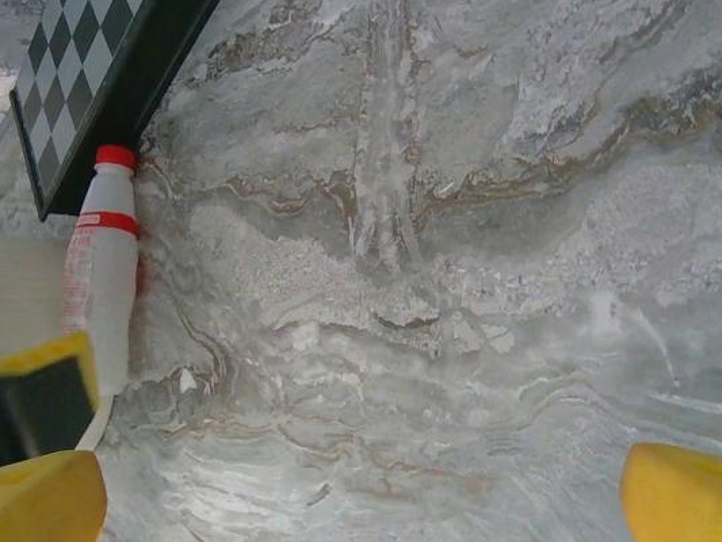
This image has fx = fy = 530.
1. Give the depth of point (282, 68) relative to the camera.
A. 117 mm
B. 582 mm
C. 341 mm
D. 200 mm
C
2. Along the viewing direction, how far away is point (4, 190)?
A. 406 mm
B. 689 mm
B
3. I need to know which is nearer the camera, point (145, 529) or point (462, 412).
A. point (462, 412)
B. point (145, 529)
A
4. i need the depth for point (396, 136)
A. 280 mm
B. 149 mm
A
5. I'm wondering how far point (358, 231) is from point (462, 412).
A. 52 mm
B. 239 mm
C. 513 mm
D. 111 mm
D
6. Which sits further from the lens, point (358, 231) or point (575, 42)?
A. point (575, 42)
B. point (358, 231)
B
